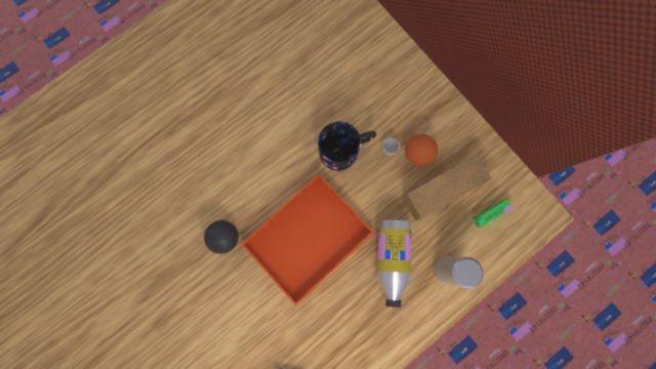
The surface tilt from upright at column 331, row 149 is 90°.
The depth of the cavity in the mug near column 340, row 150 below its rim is 7.8 centimetres.
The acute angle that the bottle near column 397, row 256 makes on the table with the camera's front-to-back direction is 3°.
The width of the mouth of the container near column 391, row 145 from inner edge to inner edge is 3.1 centimetres.
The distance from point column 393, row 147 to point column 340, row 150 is 11.1 centimetres.
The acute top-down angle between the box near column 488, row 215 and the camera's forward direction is 60°.
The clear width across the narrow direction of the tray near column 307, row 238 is 15.2 centimetres.
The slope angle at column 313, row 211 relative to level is 0°.
